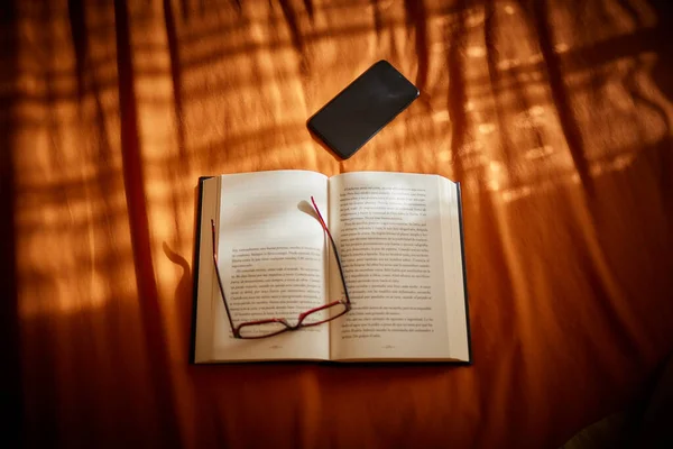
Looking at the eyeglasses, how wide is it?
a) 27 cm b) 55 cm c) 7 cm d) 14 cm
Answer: d
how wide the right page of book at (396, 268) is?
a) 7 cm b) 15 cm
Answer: b
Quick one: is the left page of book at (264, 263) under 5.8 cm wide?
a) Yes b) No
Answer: b
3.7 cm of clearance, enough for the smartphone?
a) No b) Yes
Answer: a
